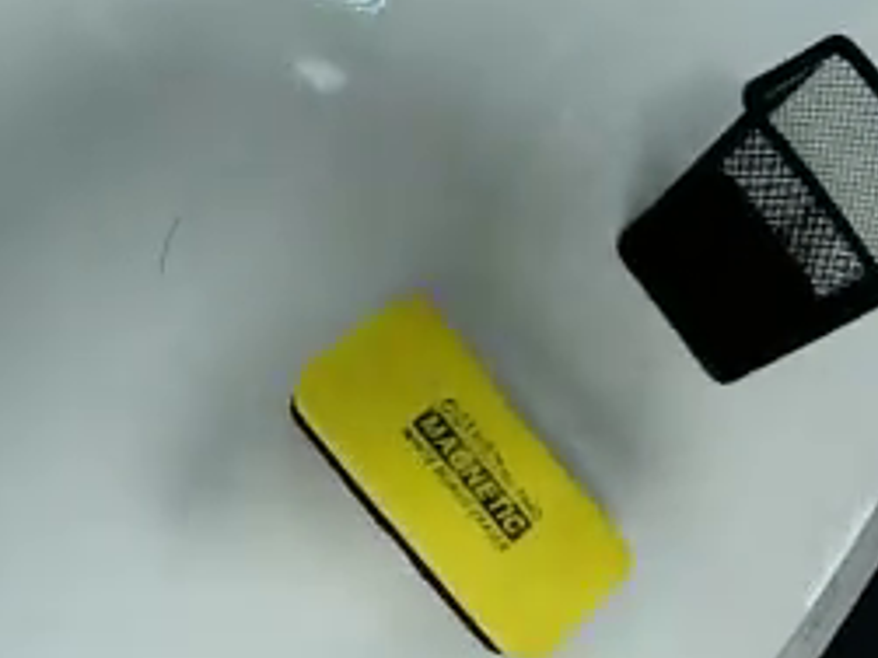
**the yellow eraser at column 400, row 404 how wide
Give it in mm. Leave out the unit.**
51

